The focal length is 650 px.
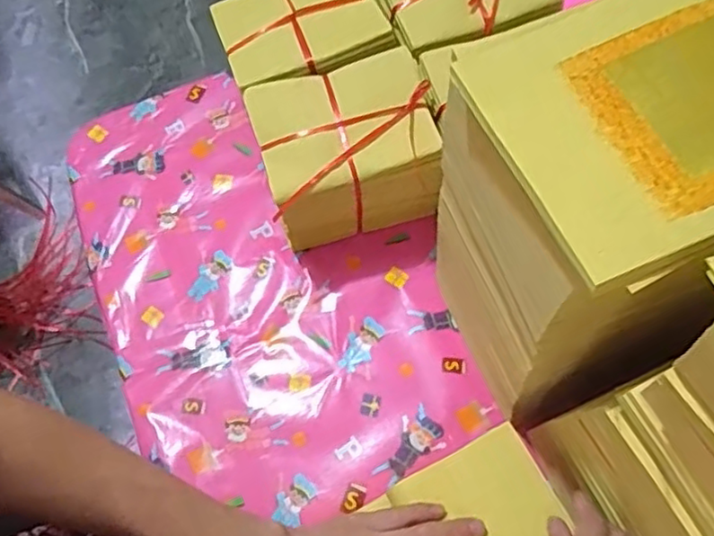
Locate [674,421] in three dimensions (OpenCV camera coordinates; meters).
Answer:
(0.161, 0.078, 0.336)

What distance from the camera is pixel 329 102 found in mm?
594

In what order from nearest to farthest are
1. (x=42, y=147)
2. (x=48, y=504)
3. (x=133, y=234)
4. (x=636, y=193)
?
(x=636, y=193) < (x=48, y=504) < (x=133, y=234) < (x=42, y=147)

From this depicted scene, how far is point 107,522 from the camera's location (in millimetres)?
380

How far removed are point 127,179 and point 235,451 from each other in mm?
330

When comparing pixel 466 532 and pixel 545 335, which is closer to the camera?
pixel 545 335

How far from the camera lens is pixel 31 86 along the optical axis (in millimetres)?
1695

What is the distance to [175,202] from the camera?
2.343 feet

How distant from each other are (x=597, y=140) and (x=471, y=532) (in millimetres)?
291

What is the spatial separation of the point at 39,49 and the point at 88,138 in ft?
4.007

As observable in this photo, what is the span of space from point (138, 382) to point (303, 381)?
0.165 metres

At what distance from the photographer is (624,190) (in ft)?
1.096

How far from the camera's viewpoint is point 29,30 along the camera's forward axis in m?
1.771

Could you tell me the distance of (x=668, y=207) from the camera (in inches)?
12.86

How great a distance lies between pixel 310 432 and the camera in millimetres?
618

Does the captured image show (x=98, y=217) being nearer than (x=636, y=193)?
No

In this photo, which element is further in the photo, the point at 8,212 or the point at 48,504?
the point at 8,212

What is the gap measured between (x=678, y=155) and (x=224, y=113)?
1.764 feet

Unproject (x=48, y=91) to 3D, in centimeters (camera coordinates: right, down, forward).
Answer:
(-82.4, -47.2, 171.7)

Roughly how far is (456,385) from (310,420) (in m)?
0.144

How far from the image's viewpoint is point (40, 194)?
1590 mm

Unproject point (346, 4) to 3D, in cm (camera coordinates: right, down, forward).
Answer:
(-1.1, -26.3, 65.0)

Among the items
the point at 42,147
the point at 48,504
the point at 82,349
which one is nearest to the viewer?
the point at 48,504
